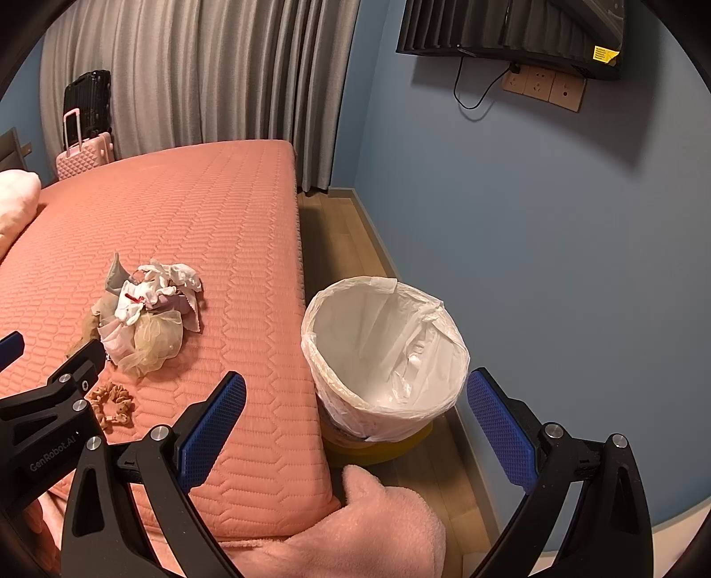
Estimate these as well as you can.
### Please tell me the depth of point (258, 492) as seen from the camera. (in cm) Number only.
22.9

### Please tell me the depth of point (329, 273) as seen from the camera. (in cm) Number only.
127.3

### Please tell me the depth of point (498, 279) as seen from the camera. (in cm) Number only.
62.9

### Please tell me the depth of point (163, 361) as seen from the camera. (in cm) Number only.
27.7

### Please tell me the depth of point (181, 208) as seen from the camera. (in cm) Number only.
58.4

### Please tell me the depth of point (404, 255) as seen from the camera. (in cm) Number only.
115.2

